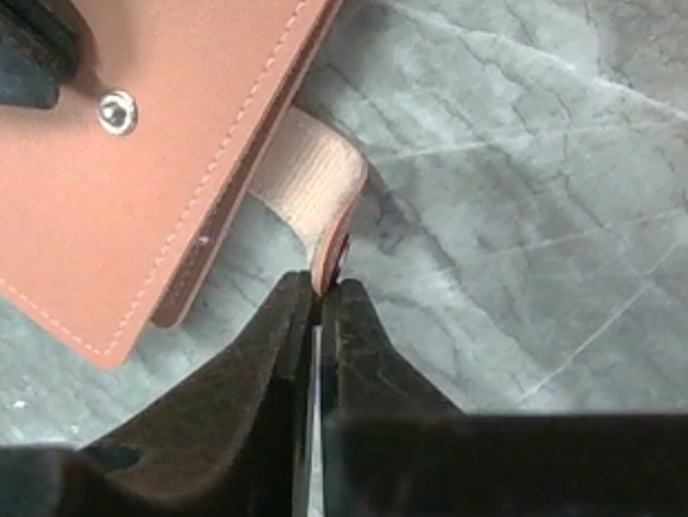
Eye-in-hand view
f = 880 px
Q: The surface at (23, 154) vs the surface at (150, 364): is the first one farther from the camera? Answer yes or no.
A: no
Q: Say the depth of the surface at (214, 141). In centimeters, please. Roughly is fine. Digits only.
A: 16
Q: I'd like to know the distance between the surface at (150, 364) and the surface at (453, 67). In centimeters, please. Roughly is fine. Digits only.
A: 10
